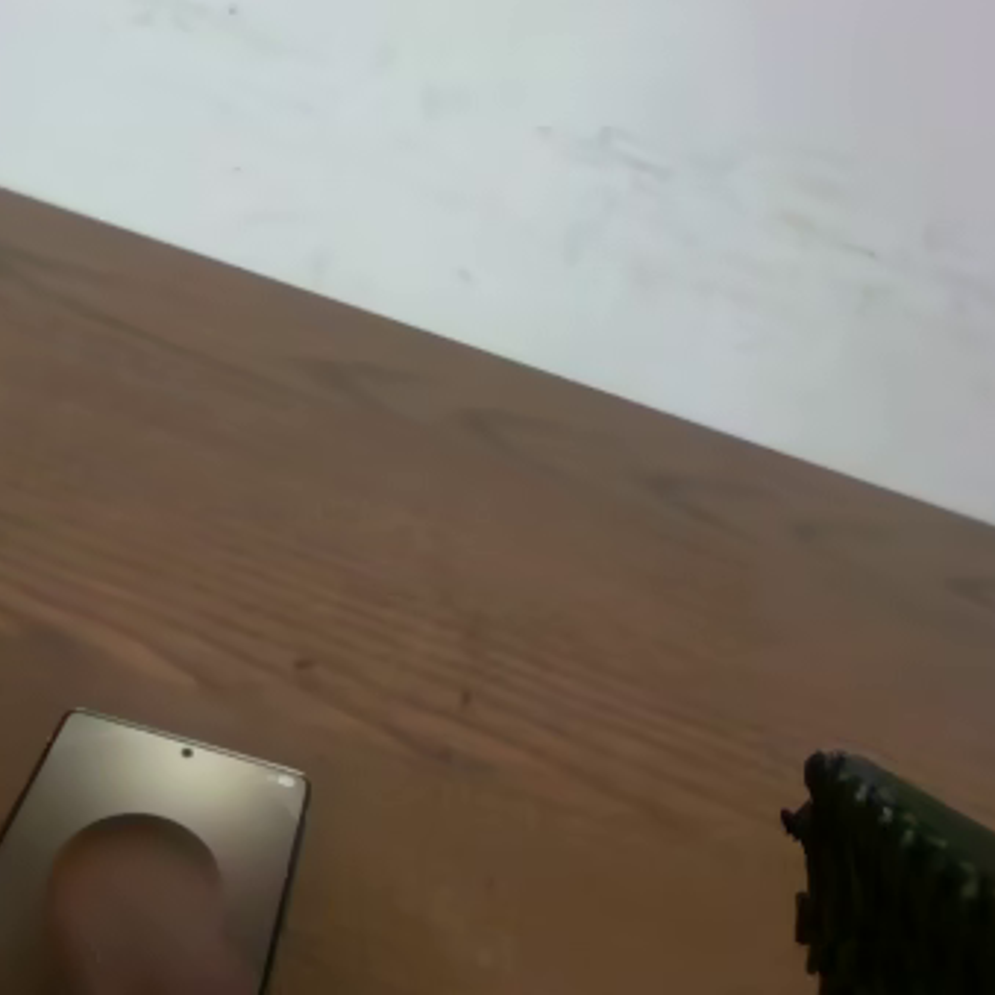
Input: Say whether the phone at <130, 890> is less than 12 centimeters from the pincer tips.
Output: no
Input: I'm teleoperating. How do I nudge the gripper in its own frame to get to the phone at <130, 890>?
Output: left 6.6 centimeters, down 13.3 centimeters, forward 10.0 centimeters
